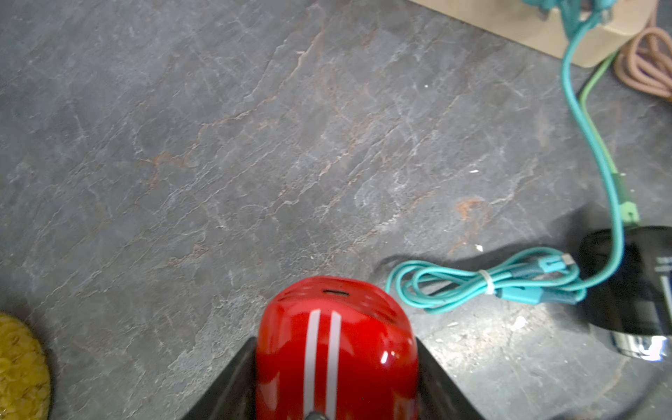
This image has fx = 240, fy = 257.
Question: Is the slate tabletop near (254, 146) more in the foreground than the red electric shaver near (338, 328)?
Answer: No

Question: Is the spot at (495, 28) more in the foreground than the spot at (366, 304)?
Answer: No

Question: distance from camera to the spot at (77, 215)?
Answer: The camera's distance to the spot at (77, 215) comes out to 21.1 cm.

Question: Length of the straight line joining the spot at (388, 125) and the spot at (77, 261)?
Answer: The direct distance between the spot at (388, 125) and the spot at (77, 261) works out to 29.1 cm.

Question: Is distance camera to the spot at (128, 403) smaller than 9 cm?
Answer: No

